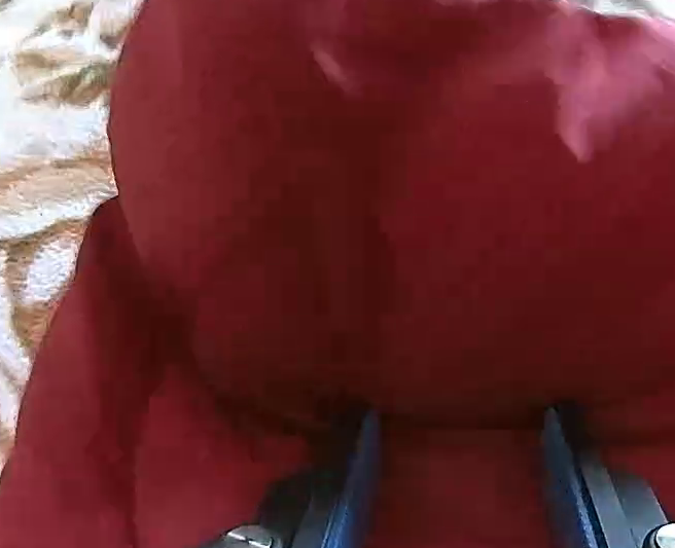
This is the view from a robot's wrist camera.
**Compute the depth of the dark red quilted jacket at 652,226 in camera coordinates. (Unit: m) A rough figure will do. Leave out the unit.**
0.09

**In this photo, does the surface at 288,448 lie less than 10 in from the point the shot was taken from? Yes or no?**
Yes

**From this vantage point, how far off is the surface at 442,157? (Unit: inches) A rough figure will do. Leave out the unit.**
4

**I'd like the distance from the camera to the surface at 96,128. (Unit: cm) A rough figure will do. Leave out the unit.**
20

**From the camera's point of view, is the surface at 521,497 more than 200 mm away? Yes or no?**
No

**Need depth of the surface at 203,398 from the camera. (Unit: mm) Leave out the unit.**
125

